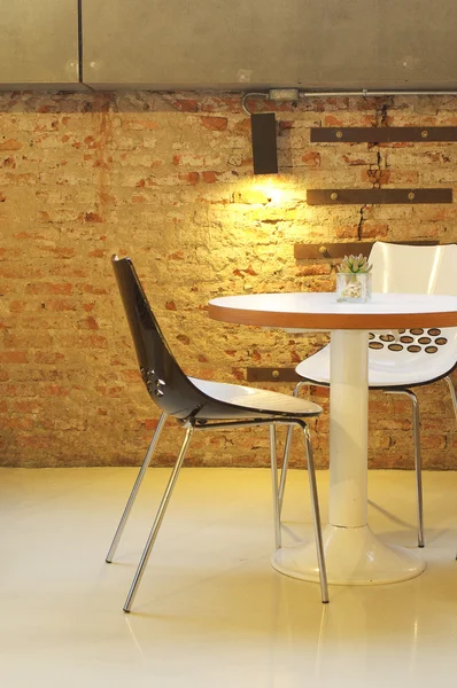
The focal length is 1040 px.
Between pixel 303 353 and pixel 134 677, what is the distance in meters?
2.48

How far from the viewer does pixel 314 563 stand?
3.13m

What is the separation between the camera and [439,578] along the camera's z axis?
10.3ft

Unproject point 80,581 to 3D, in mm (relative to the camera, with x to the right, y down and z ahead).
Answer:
(-439, 708, 3100)

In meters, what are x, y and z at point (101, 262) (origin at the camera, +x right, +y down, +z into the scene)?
(-0.57, -0.37, 4.69)

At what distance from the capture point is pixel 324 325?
274cm

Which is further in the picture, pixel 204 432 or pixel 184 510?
pixel 204 432

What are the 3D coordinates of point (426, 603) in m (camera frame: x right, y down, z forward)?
(0.55, 0.72, 2.90)

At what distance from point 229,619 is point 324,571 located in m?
0.30

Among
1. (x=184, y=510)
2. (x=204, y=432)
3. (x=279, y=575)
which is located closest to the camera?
(x=279, y=575)

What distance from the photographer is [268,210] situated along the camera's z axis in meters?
4.64

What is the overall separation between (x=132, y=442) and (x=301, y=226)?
4.06ft

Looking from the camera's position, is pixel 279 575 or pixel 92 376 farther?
pixel 92 376

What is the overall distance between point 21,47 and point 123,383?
1524mm

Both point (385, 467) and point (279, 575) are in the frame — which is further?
point (385, 467)

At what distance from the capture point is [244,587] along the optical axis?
305 cm

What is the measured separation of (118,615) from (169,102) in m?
2.57

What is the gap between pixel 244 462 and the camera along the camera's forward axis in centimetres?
474

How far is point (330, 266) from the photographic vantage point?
4660 mm

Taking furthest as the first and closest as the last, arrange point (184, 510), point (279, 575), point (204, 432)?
point (204, 432) > point (184, 510) > point (279, 575)

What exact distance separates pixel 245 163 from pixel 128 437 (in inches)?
52.9

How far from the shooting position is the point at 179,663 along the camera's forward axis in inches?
97.5

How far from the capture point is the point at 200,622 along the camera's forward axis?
2760 mm
